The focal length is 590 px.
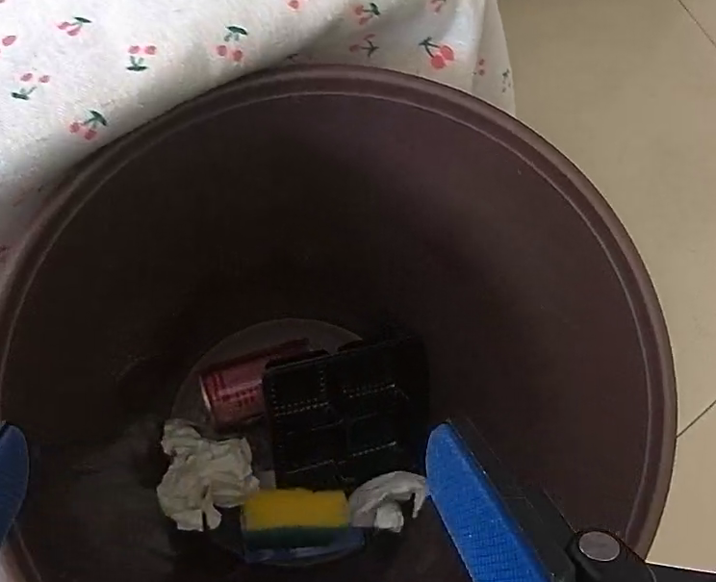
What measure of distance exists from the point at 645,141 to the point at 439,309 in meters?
0.432

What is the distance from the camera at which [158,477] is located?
14.52 inches

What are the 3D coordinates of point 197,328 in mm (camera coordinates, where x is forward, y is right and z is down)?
(375, -104, 25)

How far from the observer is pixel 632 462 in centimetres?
21.1

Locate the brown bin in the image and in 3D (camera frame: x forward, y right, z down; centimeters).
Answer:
(645, 324), at (21.8, 11.6, 1.4)

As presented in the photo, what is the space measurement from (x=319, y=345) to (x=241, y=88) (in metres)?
0.267

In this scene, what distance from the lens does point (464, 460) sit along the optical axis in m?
0.104

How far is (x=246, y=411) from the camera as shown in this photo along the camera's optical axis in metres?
0.411

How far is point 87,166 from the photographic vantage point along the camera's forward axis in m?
0.188

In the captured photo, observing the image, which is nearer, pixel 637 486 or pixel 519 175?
pixel 637 486

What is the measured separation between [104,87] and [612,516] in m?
0.245

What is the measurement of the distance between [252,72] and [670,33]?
73.1 cm

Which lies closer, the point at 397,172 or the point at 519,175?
the point at 519,175

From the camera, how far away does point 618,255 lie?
0.224m

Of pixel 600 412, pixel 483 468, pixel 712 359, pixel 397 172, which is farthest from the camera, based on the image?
pixel 712 359

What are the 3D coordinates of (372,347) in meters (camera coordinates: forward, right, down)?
(0.391, 0.010, 0.037)

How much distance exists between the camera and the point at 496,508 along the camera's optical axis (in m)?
0.090

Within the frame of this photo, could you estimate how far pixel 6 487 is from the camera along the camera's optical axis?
92 millimetres
